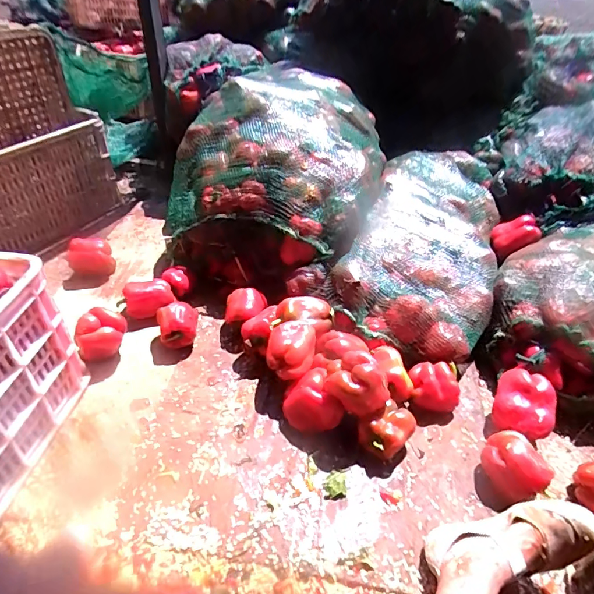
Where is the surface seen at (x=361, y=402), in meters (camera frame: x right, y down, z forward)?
(0.112, 0.184, 0.756)

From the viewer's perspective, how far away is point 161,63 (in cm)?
134.5

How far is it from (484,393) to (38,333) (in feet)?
2.856

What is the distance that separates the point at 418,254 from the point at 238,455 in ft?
2.000

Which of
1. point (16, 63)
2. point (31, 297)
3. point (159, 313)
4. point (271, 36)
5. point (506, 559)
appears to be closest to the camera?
point (506, 559)

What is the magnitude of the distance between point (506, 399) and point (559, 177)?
0.667 m

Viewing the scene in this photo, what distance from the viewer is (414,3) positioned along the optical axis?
48.21 inches

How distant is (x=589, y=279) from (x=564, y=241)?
0.176m

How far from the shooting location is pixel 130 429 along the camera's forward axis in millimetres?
829

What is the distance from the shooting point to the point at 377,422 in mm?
775

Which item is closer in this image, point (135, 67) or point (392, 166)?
point (392, 166)

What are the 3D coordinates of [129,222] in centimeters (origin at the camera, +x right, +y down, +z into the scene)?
(-54.8, -24.5, 142.5)

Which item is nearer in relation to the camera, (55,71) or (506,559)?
(506,559)

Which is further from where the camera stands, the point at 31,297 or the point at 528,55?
the point at 528,55

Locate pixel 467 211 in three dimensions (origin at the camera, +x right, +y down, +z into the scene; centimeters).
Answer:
(46.2, -23.2, 117.8)

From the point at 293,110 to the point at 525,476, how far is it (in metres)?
0.954

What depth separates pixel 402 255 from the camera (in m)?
1.030

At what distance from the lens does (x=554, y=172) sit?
114.0 cm

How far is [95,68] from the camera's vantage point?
4.342 feet

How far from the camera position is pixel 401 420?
2.549 ft

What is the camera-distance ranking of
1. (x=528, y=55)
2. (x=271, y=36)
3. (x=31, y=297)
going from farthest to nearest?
(x=271, y=36), (x=528, y=55), (x=31, y=297)

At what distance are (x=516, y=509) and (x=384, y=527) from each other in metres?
0.202

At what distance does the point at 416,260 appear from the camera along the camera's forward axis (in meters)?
1.030
